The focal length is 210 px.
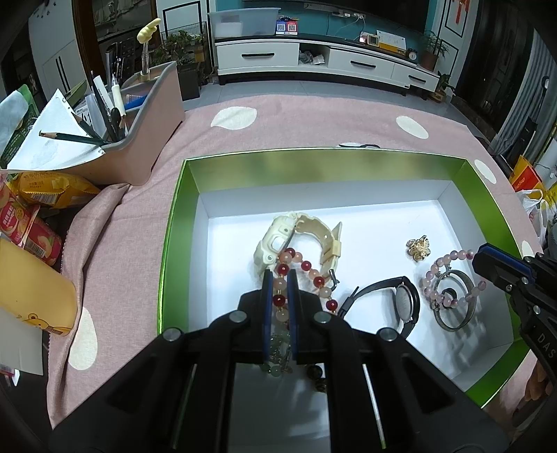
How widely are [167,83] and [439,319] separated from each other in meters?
0.416

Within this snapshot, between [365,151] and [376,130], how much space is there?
0.658ft

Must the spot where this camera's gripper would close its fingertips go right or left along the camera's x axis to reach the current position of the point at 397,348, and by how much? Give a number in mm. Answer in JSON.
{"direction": "right", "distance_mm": 41}

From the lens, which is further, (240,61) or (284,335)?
(240,61)

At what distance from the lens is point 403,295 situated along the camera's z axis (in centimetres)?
13.4

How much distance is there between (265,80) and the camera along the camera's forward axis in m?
1.421

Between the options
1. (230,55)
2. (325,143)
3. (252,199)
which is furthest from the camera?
(230,55)

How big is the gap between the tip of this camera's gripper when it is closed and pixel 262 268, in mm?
12

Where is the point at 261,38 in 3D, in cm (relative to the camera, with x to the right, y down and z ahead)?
(-11.5, -126.9, 108.6)

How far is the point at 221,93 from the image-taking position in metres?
1.299

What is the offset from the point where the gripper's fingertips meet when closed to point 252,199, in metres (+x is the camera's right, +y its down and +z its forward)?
(-0.021, -0.052, 0.045)

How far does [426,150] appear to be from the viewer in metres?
0.280

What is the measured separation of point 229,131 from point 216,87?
4.828 feet

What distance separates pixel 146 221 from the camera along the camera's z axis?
0.622 feet

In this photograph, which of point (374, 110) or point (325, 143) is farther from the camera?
point (374, 110)

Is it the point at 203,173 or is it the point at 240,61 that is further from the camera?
the point at 240,61

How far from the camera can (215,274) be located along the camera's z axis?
163 millimetres

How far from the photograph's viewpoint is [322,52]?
127.5cm

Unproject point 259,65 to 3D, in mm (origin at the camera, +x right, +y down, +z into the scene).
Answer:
(-137, -1145, 1272)

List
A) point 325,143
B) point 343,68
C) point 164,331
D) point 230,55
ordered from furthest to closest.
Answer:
point 343,68
point 230,55
point 325,143
point 164,331

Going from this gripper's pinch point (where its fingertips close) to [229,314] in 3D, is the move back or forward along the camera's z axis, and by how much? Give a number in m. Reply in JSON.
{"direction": "back", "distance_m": 0.051}

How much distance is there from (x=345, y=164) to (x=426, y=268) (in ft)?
0.424

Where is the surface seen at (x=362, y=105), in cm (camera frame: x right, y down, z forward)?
(15.8, -21.7, 33.7)

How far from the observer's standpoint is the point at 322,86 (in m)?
1.408

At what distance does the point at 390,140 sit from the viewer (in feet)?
0.927

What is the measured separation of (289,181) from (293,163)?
18 millimetres

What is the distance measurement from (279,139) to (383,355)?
0.261 m
